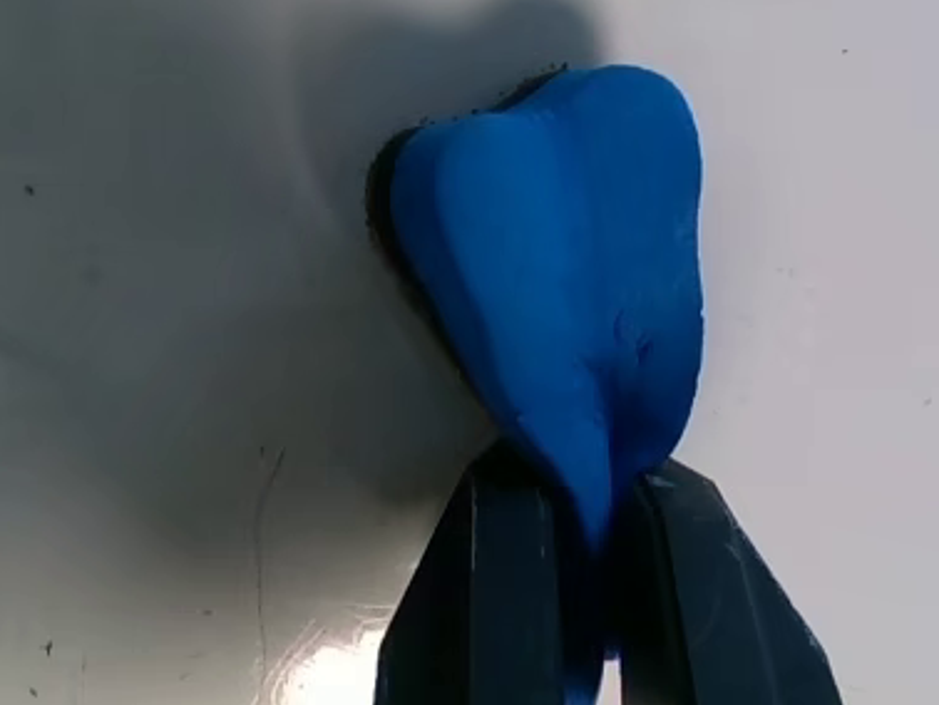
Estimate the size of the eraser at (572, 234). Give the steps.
True size ≈ 4.1 cm
Opposite edges: (492, 106), (687, 415)
Size in pixels = sqrt((687 - 492)^2 + (415 - 106)^2) = 365 px
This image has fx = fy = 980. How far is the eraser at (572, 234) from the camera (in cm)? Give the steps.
Distance from the camera = focal length * true size / size in pixels = 980 * 4.1 / 365 = 11.0 cm
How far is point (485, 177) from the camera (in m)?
0.099
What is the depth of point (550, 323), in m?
0.105
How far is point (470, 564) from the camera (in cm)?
9.4
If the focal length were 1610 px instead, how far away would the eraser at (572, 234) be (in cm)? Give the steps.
Distance from the camera = focal length * true size / size in pixels = 1610 * 4.1 / 365 = 18.1 cm
